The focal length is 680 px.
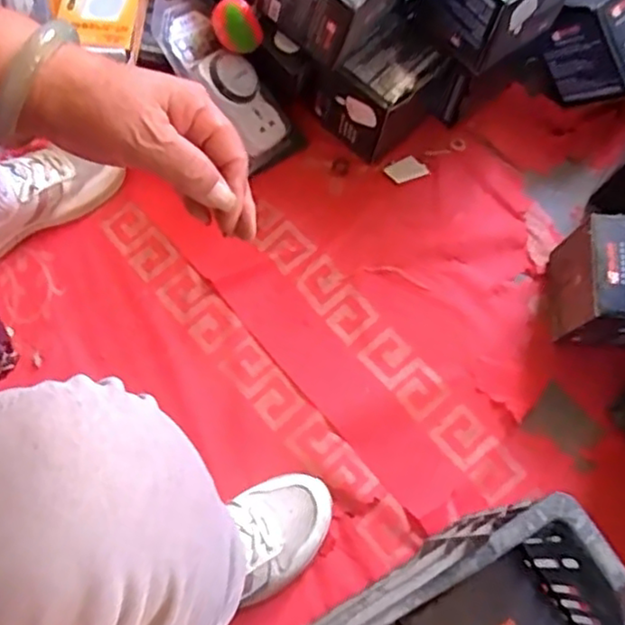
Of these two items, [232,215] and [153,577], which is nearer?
[153,577]

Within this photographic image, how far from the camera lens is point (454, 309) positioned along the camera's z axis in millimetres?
791

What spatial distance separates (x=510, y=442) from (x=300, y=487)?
0.762ft

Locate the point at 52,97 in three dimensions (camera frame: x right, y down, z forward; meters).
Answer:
(-0.133, -0.110, 0.335)

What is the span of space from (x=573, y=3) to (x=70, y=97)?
26.32 inches

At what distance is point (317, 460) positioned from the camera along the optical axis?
2.357ft

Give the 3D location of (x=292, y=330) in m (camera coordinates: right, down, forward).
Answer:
(-0.024, 0.020, 0.772)

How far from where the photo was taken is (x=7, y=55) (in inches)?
12.93

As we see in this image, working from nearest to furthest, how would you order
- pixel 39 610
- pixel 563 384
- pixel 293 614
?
1. pixel 39 610
2. pixel 293 614
3. pixel 563 384

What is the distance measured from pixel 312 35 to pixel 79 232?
0.358 meters

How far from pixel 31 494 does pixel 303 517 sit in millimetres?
452

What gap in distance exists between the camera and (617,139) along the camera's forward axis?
856mm

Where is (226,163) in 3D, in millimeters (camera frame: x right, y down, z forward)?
(-48, -83, 371)

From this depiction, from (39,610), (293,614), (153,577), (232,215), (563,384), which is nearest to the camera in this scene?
(39,610)

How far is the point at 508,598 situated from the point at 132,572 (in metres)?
0.412

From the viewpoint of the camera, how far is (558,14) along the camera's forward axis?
79.2cm

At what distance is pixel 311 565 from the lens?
0.694m

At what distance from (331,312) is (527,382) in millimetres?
225

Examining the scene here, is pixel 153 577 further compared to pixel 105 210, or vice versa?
pixel 105 210

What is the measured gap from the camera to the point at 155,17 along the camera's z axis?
2.520ft

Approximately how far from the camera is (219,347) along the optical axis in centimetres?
75.7

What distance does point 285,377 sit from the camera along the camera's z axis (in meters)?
0.752

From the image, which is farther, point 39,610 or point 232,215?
point 232,215
